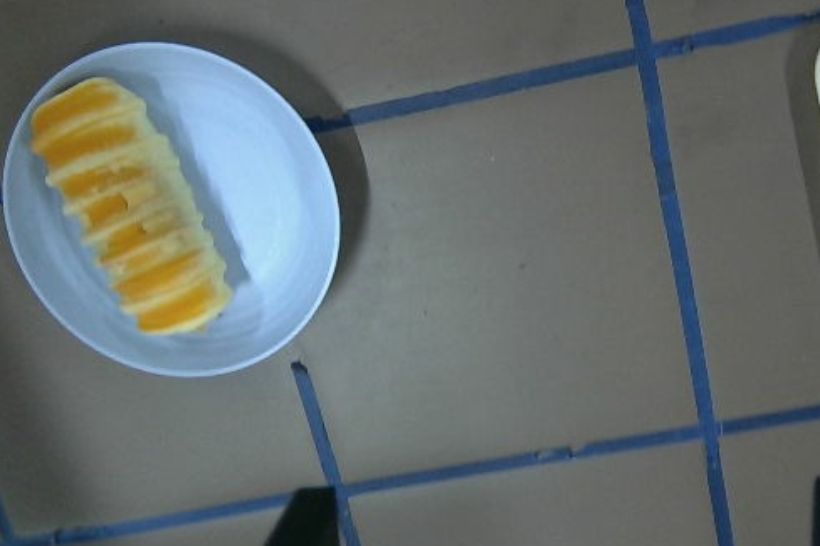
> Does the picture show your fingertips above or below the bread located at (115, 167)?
below
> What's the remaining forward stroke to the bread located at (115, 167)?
27.9 centimetres
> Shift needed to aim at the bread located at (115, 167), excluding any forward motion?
left 23.3 centimetres, up 5.5 centimetres
